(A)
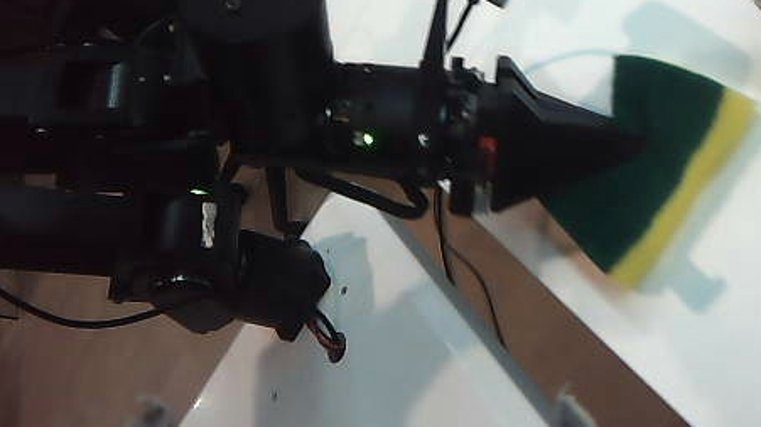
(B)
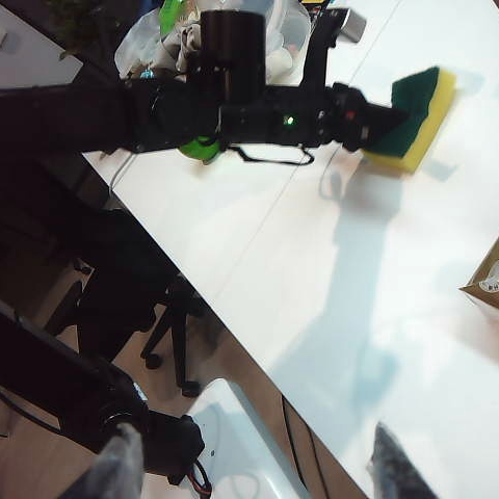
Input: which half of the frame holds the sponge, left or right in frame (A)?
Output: right
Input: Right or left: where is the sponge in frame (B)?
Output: right
